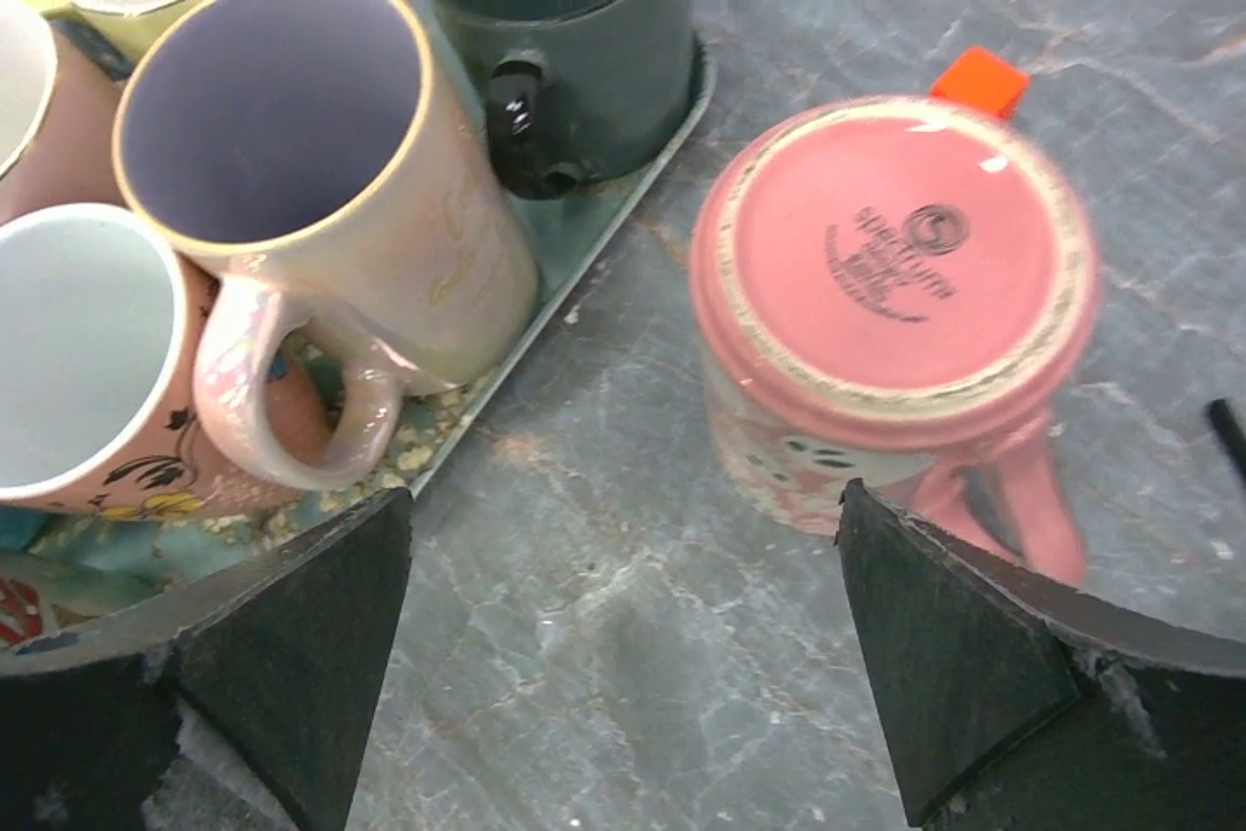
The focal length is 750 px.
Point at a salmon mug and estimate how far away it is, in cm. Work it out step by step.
Pixel: (897, 258)
Edges: (697, 323), (1084, 345)
Apparent size = √((1084 - 697)² + (345 - 323)²) = 388 px
Real size ≈ 7.8 cm
Depth = focal length × real size / apparent size = 750 × 7.8 / 388 = 15.1 cm
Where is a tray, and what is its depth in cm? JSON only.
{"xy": [173, 553], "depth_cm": 28.0}
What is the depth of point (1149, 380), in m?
0.255
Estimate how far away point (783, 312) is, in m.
0.156
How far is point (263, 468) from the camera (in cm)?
20.3
